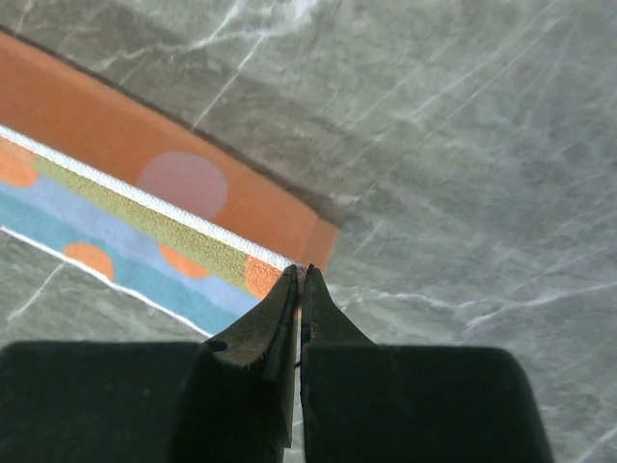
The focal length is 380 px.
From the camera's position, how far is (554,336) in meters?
0.249

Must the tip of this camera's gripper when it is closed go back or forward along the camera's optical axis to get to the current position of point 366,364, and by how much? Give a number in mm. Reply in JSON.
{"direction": "back", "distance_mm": 117}

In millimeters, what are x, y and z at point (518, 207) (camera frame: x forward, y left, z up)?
(214, -115, 12)

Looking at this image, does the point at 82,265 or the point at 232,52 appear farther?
the point at 82,265

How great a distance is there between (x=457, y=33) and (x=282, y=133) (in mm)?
102

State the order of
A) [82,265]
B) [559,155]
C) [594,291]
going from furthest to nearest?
1. [82,265]
2. [594,291]
3. [559,155]

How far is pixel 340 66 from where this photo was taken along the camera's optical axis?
0.197 metres

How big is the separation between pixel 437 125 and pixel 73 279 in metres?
0.287

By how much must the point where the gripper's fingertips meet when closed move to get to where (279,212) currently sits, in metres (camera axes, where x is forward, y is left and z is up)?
(0.079, 0.017, 0.029)

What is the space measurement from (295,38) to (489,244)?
0.528 ft

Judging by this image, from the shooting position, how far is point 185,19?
0.198m

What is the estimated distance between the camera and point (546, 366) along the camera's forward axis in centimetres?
26.0

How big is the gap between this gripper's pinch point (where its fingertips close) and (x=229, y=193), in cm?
9.8

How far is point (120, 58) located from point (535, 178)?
24.2 centimetres

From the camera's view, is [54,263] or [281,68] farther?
[54,263]

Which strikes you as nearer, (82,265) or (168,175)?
(168,175)

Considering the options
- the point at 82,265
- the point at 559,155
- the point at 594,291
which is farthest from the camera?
the point at 82,265

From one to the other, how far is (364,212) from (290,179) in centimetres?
4.9

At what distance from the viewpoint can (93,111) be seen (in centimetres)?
21.5

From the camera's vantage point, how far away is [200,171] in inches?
8.84

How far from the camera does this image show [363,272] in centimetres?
25.0

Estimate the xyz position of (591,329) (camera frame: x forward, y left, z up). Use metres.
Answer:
(0.242, -0.178, -0.065)

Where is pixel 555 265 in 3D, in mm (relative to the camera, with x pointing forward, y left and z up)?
(227, -145, -22)

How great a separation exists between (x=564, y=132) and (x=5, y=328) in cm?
45.2

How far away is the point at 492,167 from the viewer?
0.207 m

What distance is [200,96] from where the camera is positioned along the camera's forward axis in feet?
0.706

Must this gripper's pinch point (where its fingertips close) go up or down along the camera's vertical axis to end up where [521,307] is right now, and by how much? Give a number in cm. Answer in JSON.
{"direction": "down", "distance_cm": 3.2}
